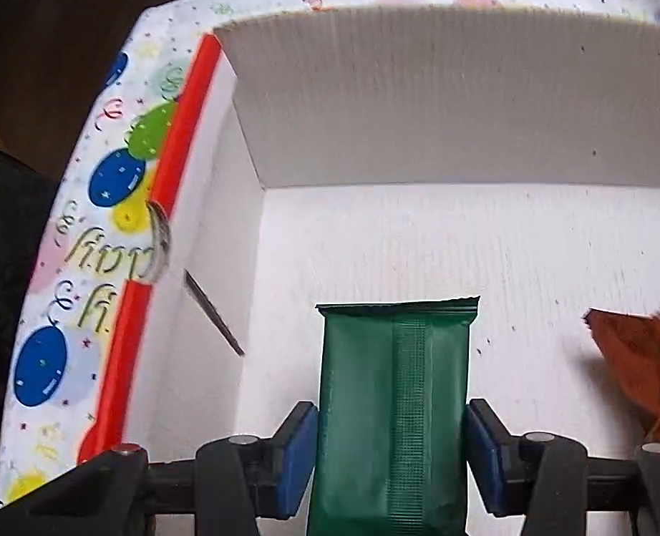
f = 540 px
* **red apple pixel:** not visible
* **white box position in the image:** [503, 95]
